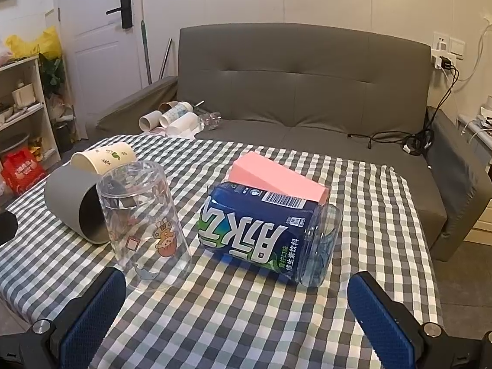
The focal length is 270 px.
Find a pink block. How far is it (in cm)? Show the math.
Pixel: (255, 171)
Edge pixels: (232, 164), (328, 189)
Apparent size = √((328 - 232)² + (189 - 164)²) = 99 px
True size ≈ 10.0 cm
Depth = focal length · true size / apparent size = 270 · 10.0 / 99 = 27.3 cm
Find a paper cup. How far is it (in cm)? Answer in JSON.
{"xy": [99, 159], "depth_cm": 30.7}
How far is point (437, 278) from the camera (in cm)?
73.7
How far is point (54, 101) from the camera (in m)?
1.645
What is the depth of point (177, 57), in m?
1.271
